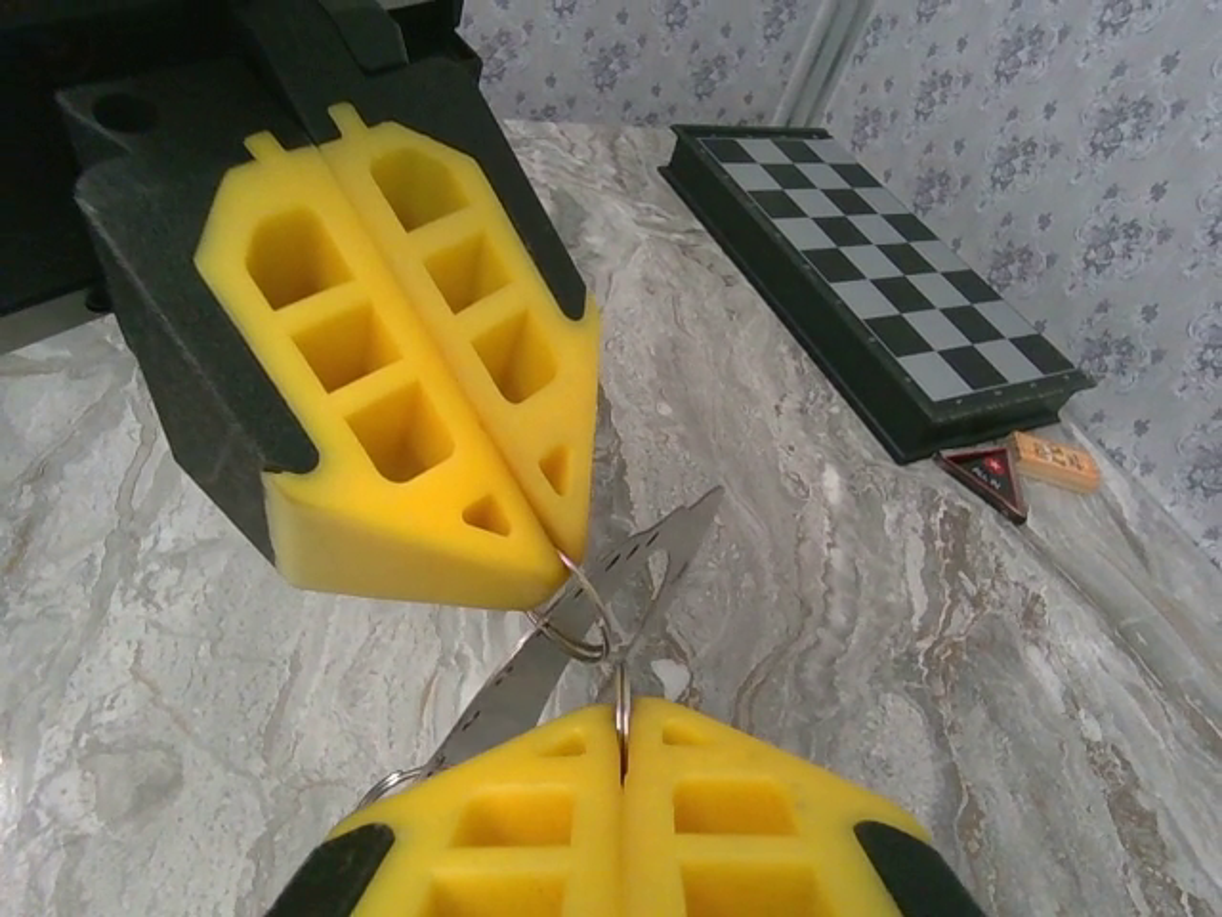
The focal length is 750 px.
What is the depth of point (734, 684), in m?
0.36
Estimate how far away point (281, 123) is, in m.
0.09
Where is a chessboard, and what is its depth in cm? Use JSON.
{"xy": [940, 363], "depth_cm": 51.1}
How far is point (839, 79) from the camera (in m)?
0.80
